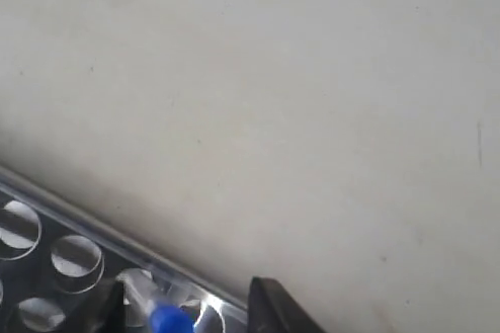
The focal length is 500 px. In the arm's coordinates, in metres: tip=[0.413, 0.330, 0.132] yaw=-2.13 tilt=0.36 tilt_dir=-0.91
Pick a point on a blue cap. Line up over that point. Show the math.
Blue cap: pixel (173, 328)
Where the gripper would land: (162, 263)
Error right in the image ≈ 0.000 m
Error up in the image ≈ -0.013 m
Image right, in the arm's axes = (cos(yaw), sin(yaw)) = (cos(-2.13), sin(-2.13)) = (-0.531, -0.848)
Image up, in the arm's axes = (-sin(yaw), cos(yaw)) = (0.848, -0.531)
Move = error right × image right + error up × image up = 0.000 × (-0.531, -0.848) + (-0.013) × (0.848, -0.531) = (-0.011, 0.007) m
New position = tip + move = (0.413, 0.330) + (-0.011, 0.007) = (0.402, 0.337) m
Length of the move = √((-0.011)² + 0.007²) = 0.013 m
Lined up to begin with (within 0.02 m)? 0.013 < 0.02, so yes
